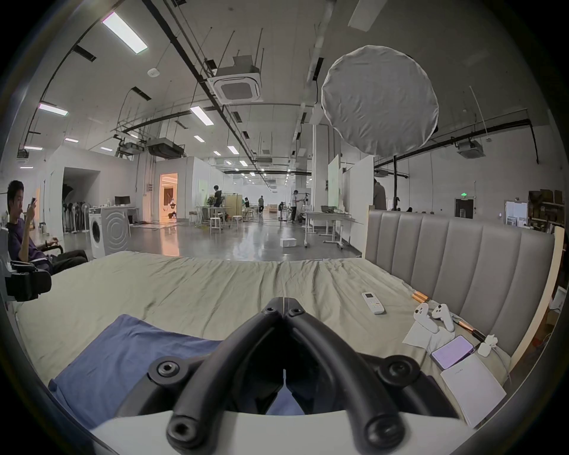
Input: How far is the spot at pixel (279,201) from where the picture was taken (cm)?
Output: I'd estimate 765.8 centimeters.
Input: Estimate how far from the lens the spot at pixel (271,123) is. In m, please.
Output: Its depth is about 6.420 meters.
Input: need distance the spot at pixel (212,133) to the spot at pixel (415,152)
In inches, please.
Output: Around 394.9 inches.
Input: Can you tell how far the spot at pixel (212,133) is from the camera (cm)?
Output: The spot at pixel (212,133) sits about 643.5 centimeters away.
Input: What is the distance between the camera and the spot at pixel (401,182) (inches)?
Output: Depth: 319.4 inches.
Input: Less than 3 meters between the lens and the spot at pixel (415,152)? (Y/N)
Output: N.
